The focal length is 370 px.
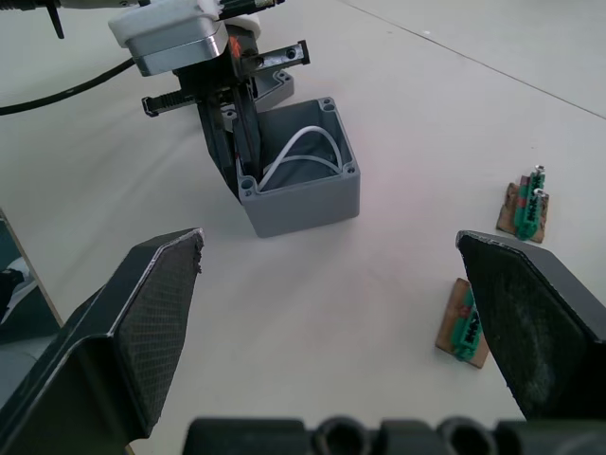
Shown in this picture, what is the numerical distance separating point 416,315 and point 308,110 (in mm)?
147

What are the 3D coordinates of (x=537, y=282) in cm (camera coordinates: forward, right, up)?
(6.9, 4.4, -1.1)

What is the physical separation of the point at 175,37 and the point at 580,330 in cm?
16.8

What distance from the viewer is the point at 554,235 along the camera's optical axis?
0.743 ft

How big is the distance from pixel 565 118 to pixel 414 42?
0.529ft

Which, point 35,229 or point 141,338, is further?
point 35,229

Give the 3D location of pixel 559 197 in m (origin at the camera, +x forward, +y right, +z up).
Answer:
(0.239, 0.167, 0.018)

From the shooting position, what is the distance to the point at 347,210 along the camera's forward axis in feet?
0.80

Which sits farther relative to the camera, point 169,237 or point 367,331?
point 367,331

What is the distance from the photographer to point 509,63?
32.4cm

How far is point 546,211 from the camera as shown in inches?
9.16

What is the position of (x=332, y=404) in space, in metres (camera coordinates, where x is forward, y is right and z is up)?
(0.194, 0.015, -0.094)

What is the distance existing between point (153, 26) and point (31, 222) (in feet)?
0.70

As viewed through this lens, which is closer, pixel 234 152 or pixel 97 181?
pixel 234 152

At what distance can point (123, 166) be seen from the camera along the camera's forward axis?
1.001 ft

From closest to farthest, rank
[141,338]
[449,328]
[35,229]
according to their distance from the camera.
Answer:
[141,338] < [449,328] < [35,229]

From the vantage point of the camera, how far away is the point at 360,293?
0.23 meters

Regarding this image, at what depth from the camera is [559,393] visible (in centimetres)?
6.4

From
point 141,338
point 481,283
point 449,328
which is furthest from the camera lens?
point 449,328

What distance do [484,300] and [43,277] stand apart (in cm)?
27.8

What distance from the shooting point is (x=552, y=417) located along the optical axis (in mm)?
65

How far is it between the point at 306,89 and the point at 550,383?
31.4cm

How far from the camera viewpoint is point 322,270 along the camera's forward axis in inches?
9.30
